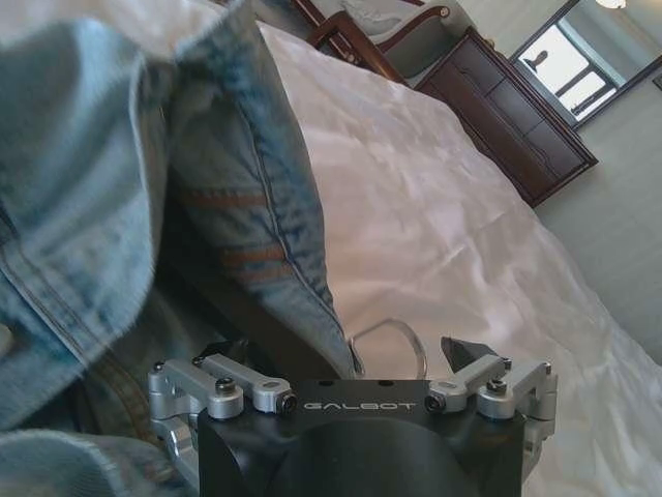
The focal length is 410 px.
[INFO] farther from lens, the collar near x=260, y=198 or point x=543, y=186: point x=543, y=186
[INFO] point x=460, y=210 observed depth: 67 cm
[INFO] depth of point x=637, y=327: 267 cm
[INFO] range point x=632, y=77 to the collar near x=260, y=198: 315 cm
